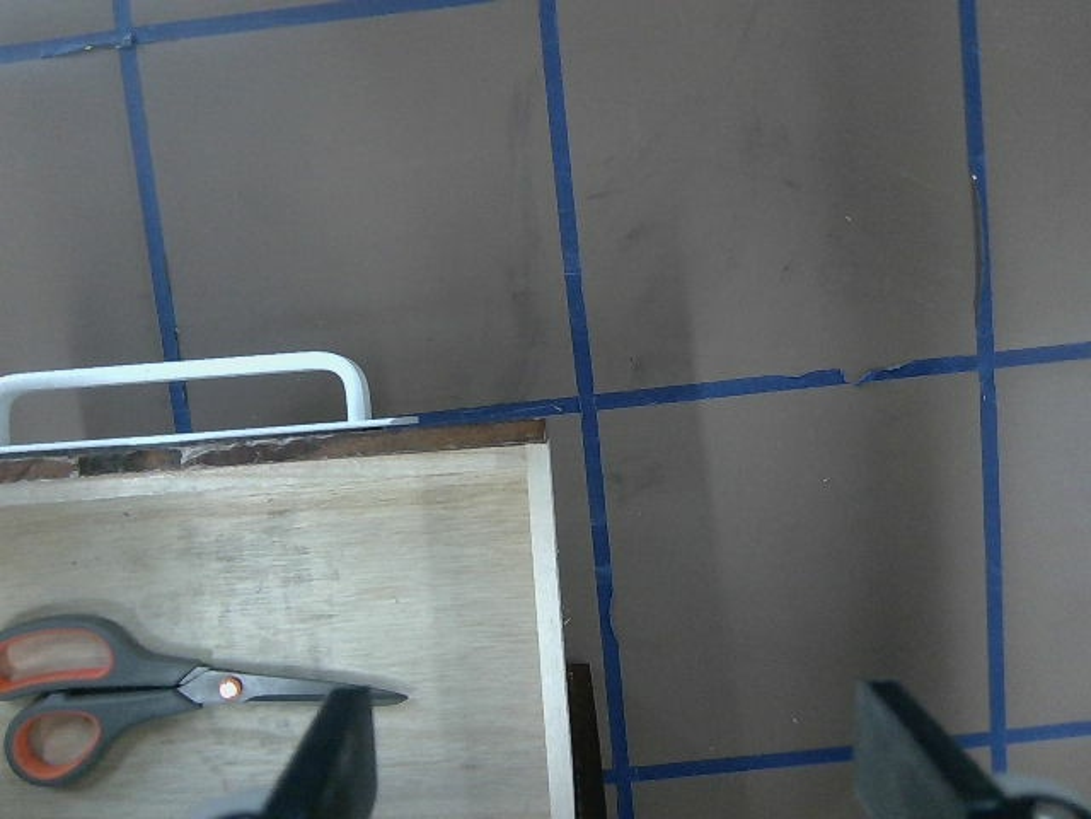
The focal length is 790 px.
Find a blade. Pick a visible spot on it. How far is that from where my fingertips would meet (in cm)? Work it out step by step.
Where the fingertips would meet: pixel (608, 701), depth ≈ 16.0 cm
Blade: pixel (210, 686), depth ≈ 35.7 cm
Forward = object depth − fingertip depth = 35.7 − 16.0 = 19.7 cm
Right of the fingertips ≈ -16.7 cm
Down from the fingertips ≈ 6.8 cm
Distance = √(forward² + right² + down²) = √(19.7² + (-16.7)² + 6.8²) = 26.7 cm
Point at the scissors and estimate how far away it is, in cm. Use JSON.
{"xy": [99, 683], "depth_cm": 35.4}
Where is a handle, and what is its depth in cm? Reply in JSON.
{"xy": [17, 384], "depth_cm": 33.1}
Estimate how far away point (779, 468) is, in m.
0.479
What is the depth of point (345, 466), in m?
0.308
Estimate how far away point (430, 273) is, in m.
0.468
